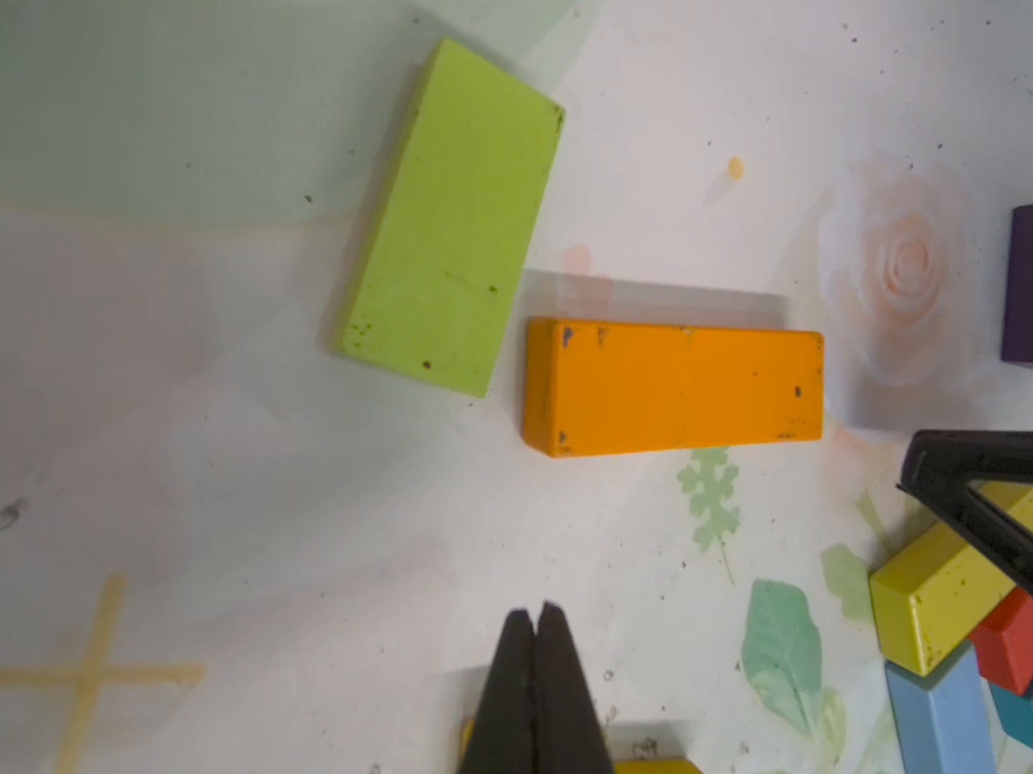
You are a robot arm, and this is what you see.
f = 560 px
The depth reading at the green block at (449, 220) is 11.0 cm.
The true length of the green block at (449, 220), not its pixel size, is 6.1 cm.
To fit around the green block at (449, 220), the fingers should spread 3.0 cm.
